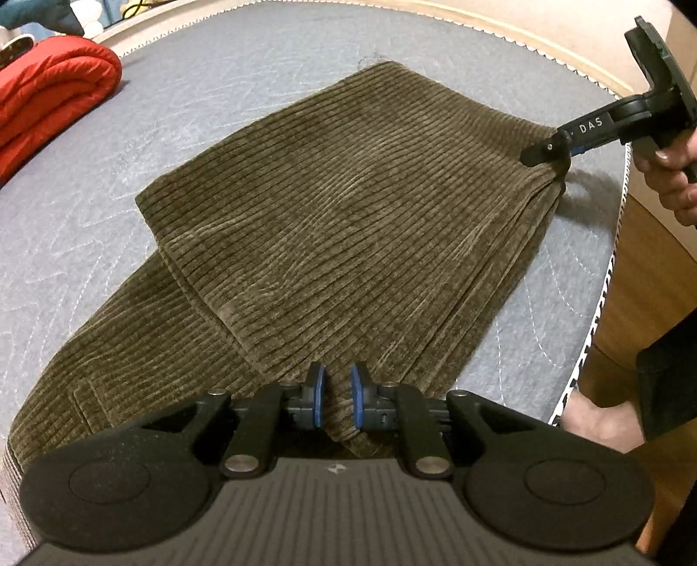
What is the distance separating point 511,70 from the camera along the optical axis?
0.486m

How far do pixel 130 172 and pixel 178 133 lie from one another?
8.8 cm

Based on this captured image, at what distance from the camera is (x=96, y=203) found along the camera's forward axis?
1.041 ft

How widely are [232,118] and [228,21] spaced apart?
90.6cm

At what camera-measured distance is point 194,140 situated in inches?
14.24

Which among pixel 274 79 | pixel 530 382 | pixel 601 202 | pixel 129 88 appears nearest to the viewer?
pixel 530 382

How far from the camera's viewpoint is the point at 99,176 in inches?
13.82

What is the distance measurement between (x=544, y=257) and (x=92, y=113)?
88.8 centimetres

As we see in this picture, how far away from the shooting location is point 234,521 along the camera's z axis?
0.152ft

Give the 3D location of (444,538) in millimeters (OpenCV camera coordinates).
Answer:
(18, 42, 43)

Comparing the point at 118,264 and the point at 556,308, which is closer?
the point at 556,308

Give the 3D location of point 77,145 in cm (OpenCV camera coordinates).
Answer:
(-50.0, -28.6, 43.0)

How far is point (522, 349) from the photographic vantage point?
201 millimetres

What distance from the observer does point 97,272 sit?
0.259 meters

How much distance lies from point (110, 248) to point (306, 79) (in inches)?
14.92

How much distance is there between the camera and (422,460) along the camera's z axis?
64mm

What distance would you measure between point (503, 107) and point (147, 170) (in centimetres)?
49.5

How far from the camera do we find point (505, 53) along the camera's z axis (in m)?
0.558

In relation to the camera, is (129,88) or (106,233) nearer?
(106,233)

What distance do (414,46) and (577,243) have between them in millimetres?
559

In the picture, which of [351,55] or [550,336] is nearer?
[550,336]

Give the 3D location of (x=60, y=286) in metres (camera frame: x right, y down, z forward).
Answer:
(-0.292, -0.008, 0.255)

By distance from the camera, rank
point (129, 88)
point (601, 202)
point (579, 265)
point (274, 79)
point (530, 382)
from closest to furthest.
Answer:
point (530, 382) → point (579, 265) → point (601, 202) → point (274, 79) → point (129, 88)
